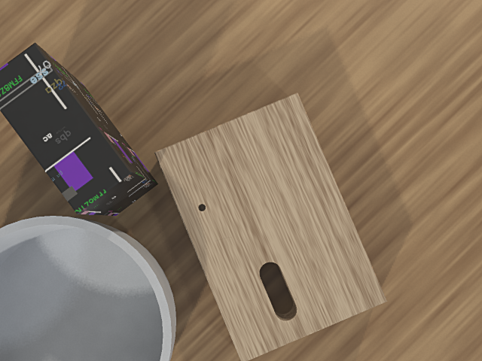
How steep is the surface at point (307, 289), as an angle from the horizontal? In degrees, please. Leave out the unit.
0
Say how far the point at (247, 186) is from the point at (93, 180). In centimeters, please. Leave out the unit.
9.9
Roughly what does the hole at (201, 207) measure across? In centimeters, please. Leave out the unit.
0.4
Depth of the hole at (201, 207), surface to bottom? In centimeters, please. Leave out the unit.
0.7
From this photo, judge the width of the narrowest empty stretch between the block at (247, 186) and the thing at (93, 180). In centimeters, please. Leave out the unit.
0.7
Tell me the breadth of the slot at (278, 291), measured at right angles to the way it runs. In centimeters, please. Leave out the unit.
1.2
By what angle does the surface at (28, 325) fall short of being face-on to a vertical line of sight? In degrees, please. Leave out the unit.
0
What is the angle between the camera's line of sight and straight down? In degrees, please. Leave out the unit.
3
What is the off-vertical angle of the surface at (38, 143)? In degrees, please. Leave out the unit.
90
